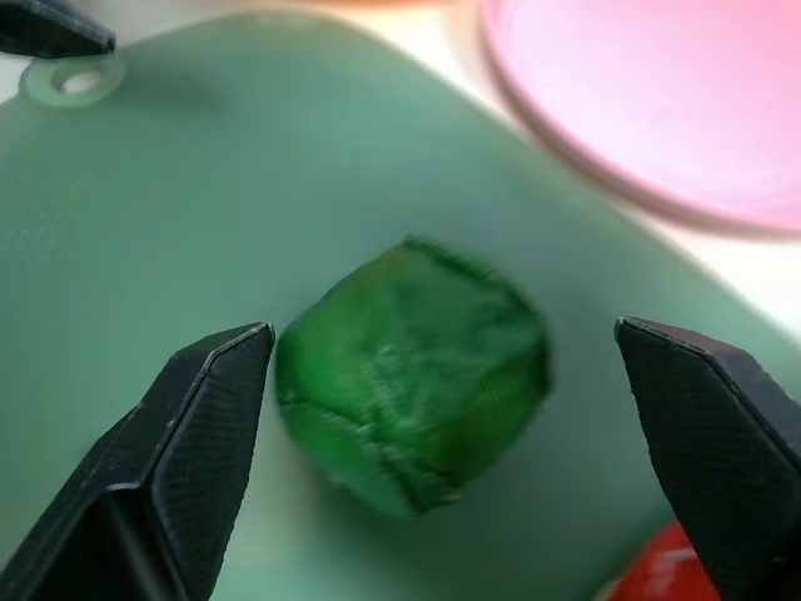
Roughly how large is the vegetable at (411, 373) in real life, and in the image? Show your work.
True span: about 5.4 cm
Opposite edges: (318, 464), (508, 281)
Span in the image = sqrt((508 - 318)^2 + (464 - 281)^2) = 264 px
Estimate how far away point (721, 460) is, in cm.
6.8
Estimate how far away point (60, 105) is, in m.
0.188
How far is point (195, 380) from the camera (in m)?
0.069
